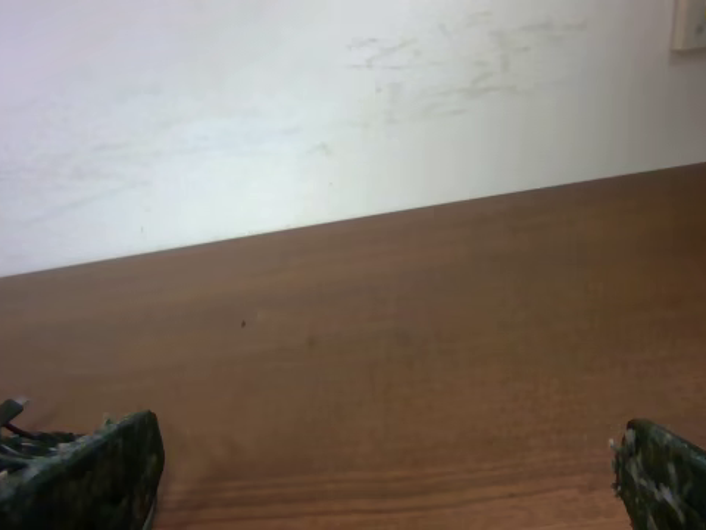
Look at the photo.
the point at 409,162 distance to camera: 59.5 cm
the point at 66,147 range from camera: 61.4 cm
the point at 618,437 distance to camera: 27.1 cm
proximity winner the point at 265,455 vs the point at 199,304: The point at 265,455
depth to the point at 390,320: 42.3 cm
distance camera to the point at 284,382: 38.3 cm
